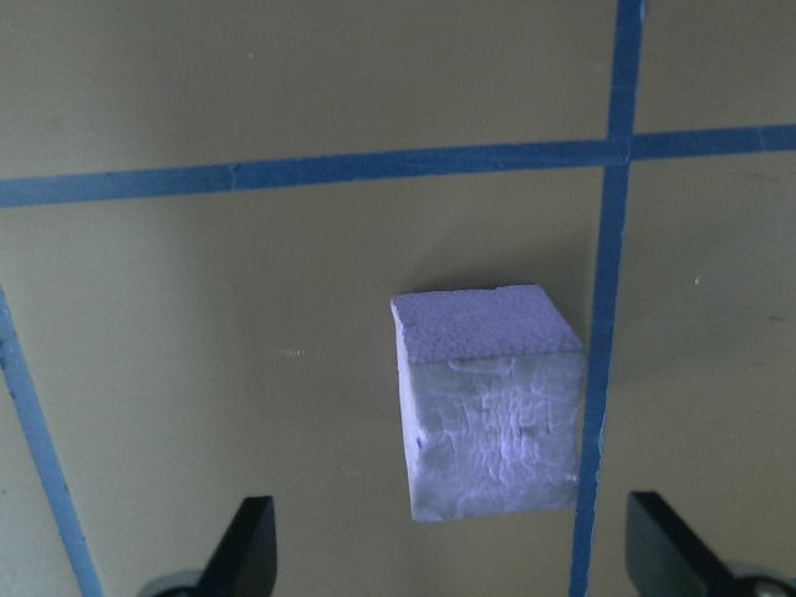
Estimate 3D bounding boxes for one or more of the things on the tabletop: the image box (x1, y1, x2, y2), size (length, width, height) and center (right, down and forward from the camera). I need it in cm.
purple foam block: [392, 286, 585, 521]; [6.2, 5.7, 6.1]; [2.9, 3.4, 21.4] cm

